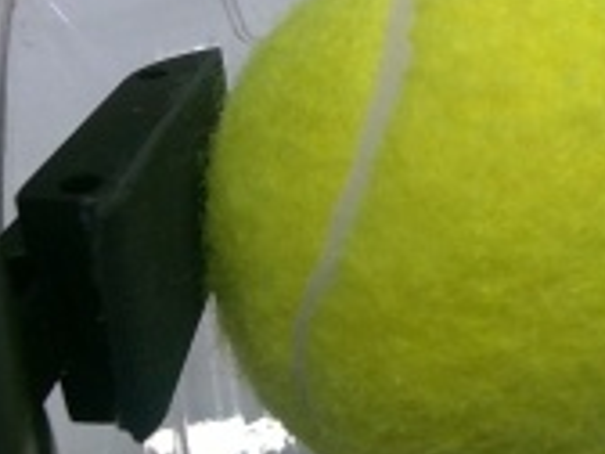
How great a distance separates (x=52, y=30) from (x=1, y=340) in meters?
0.105

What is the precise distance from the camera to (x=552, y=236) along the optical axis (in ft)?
0.229

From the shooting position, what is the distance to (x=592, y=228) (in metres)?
0.069

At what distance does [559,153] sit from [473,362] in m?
0.022

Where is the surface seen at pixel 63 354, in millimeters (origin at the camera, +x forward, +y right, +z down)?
(87, -24, 13)

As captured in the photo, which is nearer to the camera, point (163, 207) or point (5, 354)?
point (5, 354)

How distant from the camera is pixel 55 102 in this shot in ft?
0.558

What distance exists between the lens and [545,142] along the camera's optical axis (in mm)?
70

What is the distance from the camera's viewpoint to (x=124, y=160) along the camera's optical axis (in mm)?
85

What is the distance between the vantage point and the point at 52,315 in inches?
3.33

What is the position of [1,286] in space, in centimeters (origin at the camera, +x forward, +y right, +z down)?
(7.7, -2.7, 0.5)

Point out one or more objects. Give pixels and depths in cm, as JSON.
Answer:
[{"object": "fuzzy yellow-green tennis ball", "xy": [505, 217], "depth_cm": 7.0}]

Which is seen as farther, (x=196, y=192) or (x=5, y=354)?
(x=196, y=192)

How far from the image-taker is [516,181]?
0.070 metres

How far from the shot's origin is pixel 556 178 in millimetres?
69
